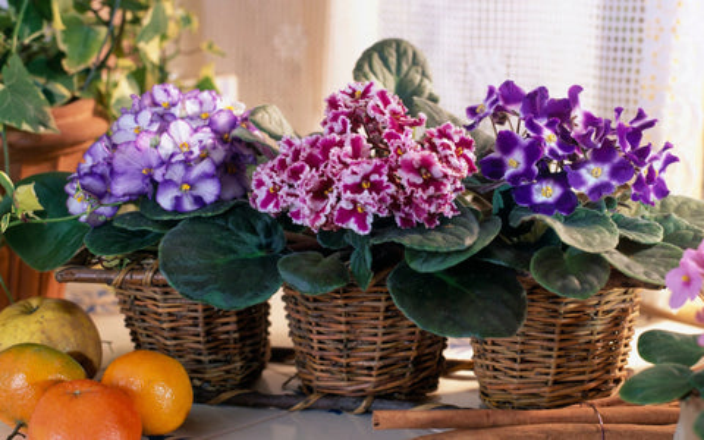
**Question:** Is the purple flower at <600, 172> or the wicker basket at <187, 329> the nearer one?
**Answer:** The purple flower

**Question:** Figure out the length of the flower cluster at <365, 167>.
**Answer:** 158 mm

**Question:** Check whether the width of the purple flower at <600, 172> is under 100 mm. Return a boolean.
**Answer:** True

